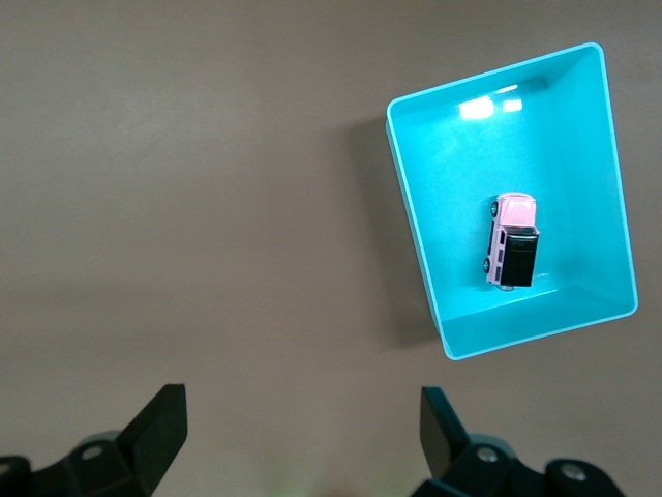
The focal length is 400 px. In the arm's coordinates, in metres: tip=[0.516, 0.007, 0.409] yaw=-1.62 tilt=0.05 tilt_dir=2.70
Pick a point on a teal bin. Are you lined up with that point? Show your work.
Teal bin: at (420, 247)
Where the gripper would land: (328, 245)
Error right in the image ≈ 0.113 m
Error up in the image ≈ 0.009 m
Image right, in the arm's axes = (cos(yaw), sin(yaw)) = (cos(-1.62), sin(-1.62)) = (-0.049, -0.999)
Image up, in the arm's axes = (-sin(yaw), cos(yaw)) = (0.999, -0.049)
Move = error right × image right + error up × image up = 0.113 × (-0.049, -0.999) + 0.009 × (0.999, -0.049) = (0.003, -0.113) m
Target = tip + move = (0.516, 0.007) + (0.003, -0.113) = (0.519, -0.106) m
Length of the move = √(0.003² + (-0.113)²) = 0.113 m
Lined up (within 0.02 m)? 0.113 ≥ 0.02, so no
